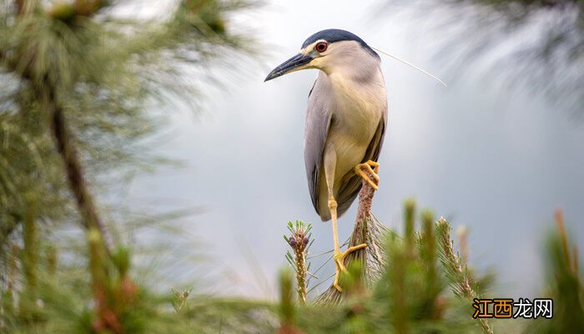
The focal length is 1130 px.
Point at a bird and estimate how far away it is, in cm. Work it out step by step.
Pixel: (339, 124)
Edges: (339, 29), (339, 290)
Apparent span = 290 − 29 = 261 px
Physical span ≈ 48.0 cm
Depth = focal length × physical span ÷ apparent span = 1130 × 48.0 ÷ 261 = 207.8 cm
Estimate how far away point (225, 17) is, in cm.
162.6
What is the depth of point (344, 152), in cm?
207.7
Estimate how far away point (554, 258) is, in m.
1.195
